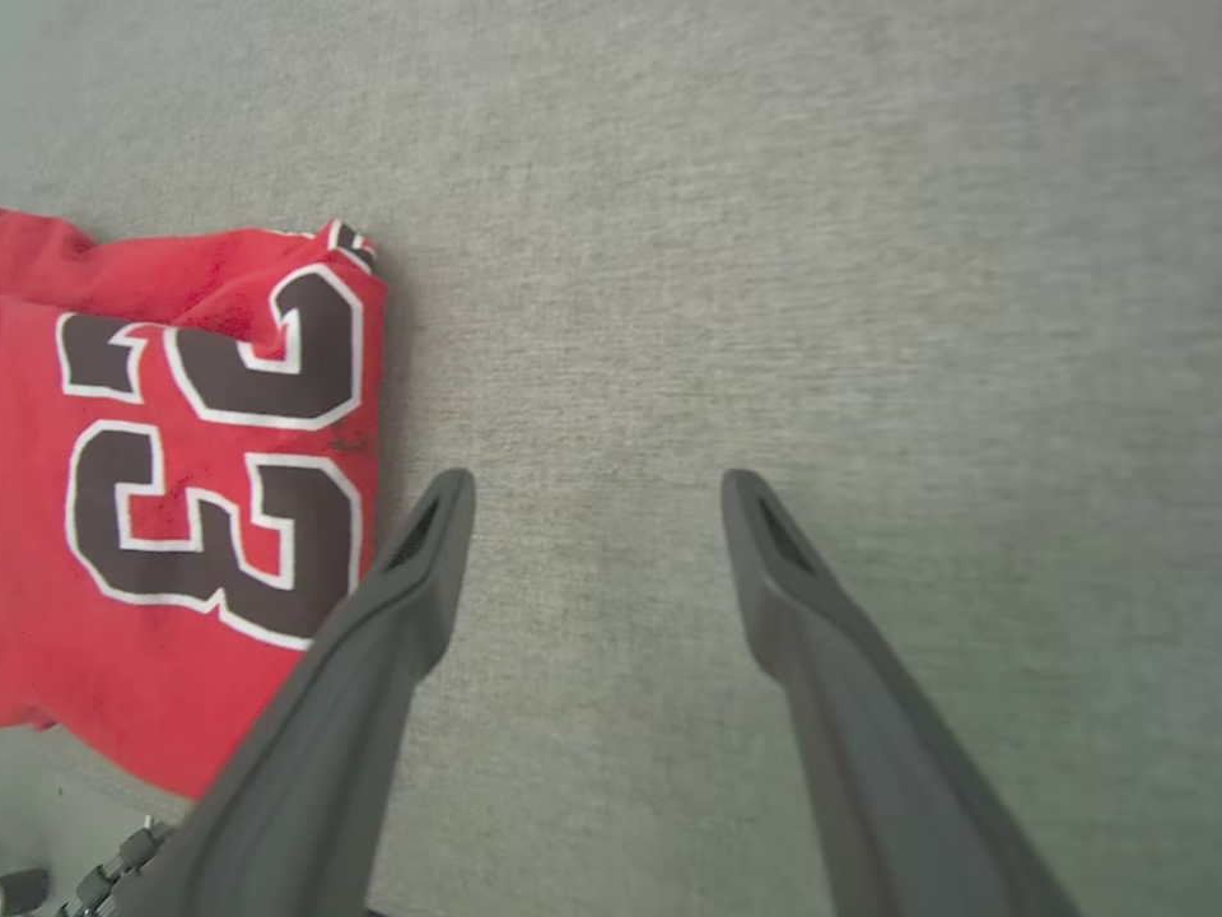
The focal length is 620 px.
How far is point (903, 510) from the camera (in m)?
0.114
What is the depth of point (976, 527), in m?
0.109
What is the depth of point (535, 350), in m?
0.147
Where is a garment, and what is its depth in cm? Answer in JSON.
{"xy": [91, 428], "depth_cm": 14.9}
